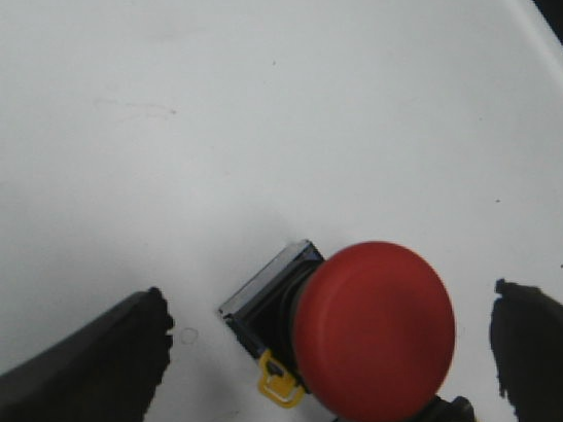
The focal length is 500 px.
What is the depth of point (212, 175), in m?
0.17
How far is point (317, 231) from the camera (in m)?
0.19
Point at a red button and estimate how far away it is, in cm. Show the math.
Location: (374, 328)
Edge pixels: (293, 332), (454, 332)
Apparent size = 454 − 293 = 161 px
Actual size ≈ 3.7 cm
Depth = focal length × actual size / apparent size = 500 × 3.7 / 161 = 11.5 cm
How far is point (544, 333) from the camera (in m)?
0.09
